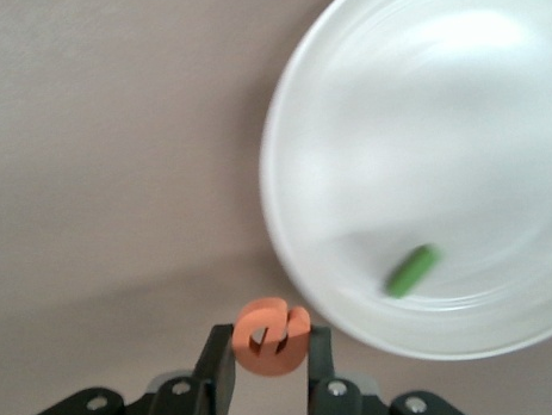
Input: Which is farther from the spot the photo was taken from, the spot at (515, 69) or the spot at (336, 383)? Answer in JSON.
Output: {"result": "spot at (515, 69)"}
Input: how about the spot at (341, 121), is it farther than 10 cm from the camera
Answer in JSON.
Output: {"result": true}
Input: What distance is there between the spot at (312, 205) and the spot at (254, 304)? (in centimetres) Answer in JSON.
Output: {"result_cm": 7.5}
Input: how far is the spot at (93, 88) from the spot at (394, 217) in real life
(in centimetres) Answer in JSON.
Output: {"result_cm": 15.5}
